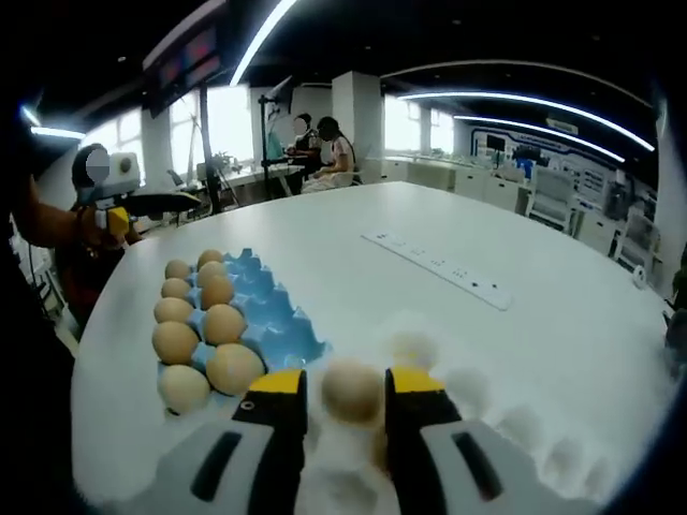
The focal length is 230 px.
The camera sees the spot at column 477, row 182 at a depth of 79 in.
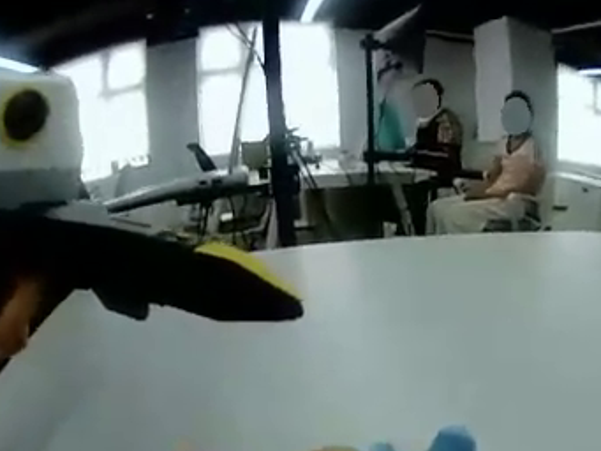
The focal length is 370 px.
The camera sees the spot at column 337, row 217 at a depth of 87 in.
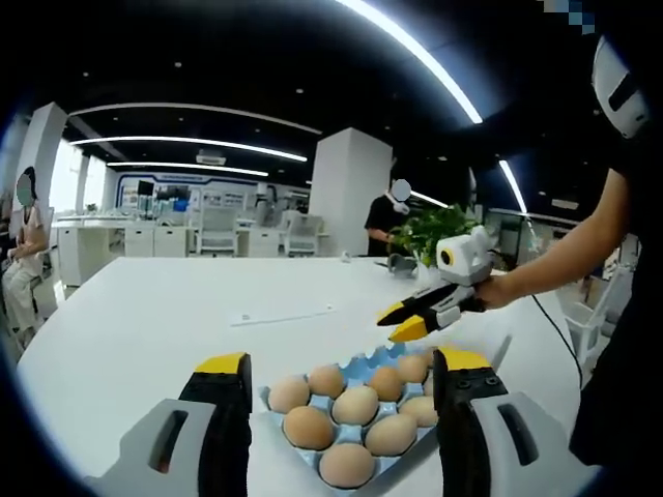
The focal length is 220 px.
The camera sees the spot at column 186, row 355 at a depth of 9 in.
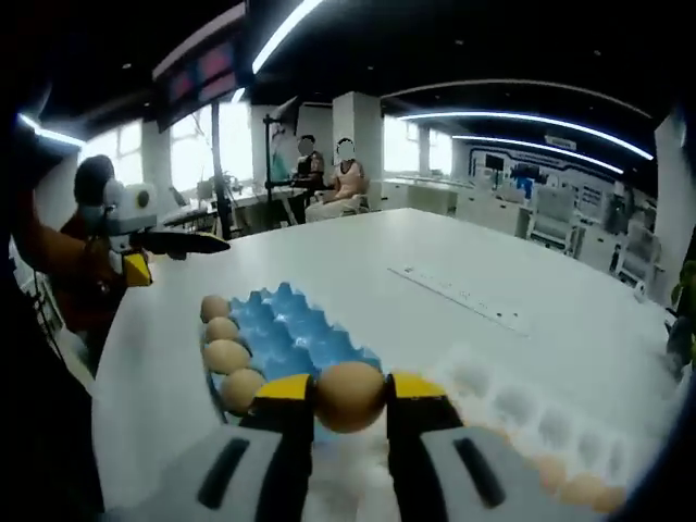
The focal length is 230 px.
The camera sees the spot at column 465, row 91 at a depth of 114 in.
